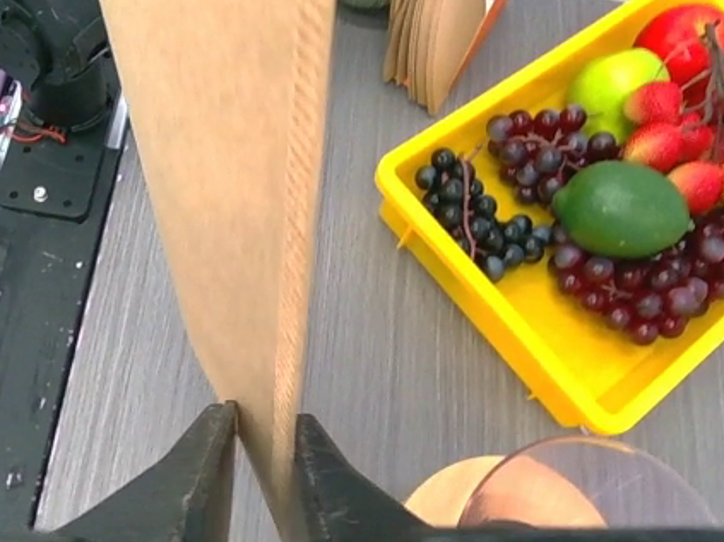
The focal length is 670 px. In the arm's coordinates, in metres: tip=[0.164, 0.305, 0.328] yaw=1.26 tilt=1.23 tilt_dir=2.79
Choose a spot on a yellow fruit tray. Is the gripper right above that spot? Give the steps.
Yellow fruit tray: at (593, 371)
Spot straight below the gripper: (257, 425)
Gap right in the picture ≈ 0.282 m
Gap up in the picture ≈ 0.120 m
Picture right, in the arm's axes = (cos(yaw), sin(yaw)) = (cos(1.26), sin(1.26)) = (0.306, 0.952)
Picture up, in the arm's axes = (-sin(yaw), cos(yaw)) = (-0.952, 0.306)
Move = gap right · picture right + gap up · picture up = 0.282 · (0.306, 0.952) + 0.120 · (-0.952, 0.306) = (-0.028, 0.305) m
New position = tip + move = (0.164, 0.305) + (-0.028, 0.305) = (0.136, 0.610) m
Distance to move = √((-0.028)² + 0.305²) = 0.306 m
Lined up (within 0.02 m)? 0.306 ≥ 0.02, so no
